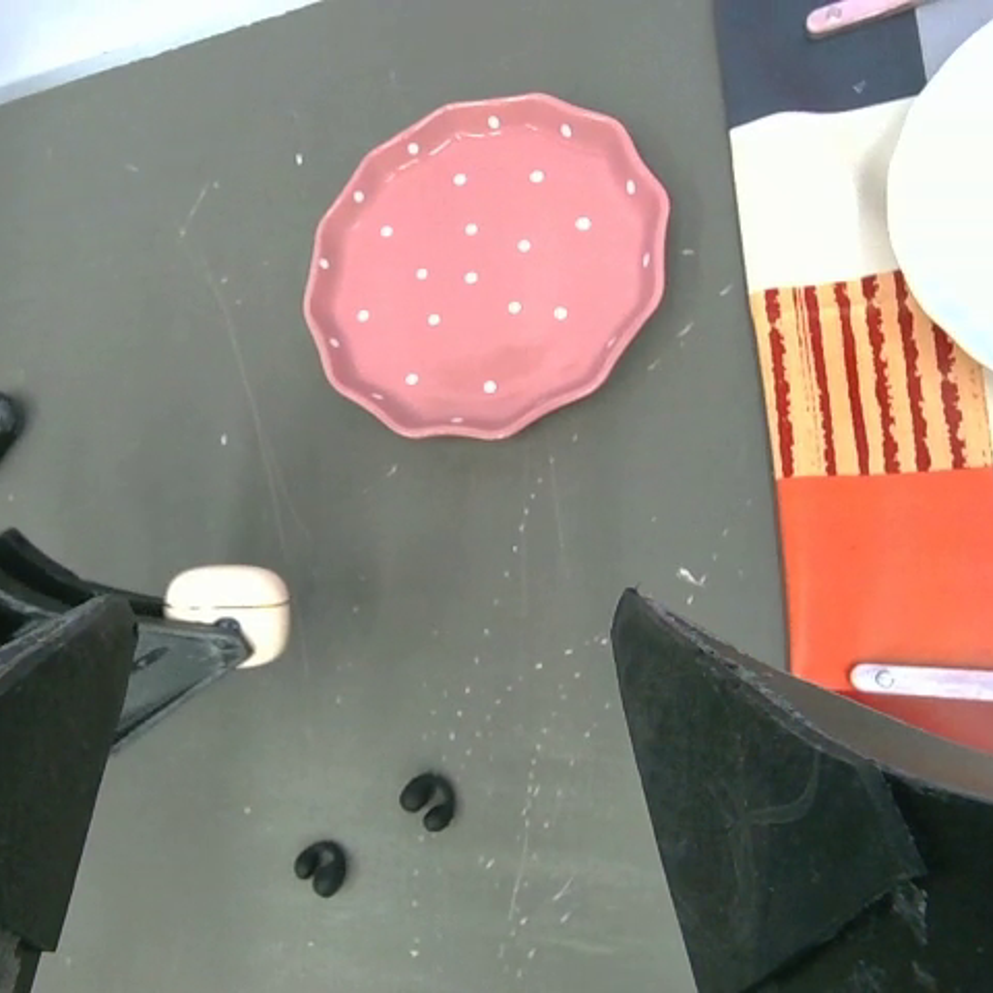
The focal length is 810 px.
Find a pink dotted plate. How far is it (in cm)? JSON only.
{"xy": [487, 267], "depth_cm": 43.6}
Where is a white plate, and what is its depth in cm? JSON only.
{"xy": [975, 156], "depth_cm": 34.1}
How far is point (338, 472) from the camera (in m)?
0.454
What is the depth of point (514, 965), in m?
0.366
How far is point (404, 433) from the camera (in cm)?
41.8
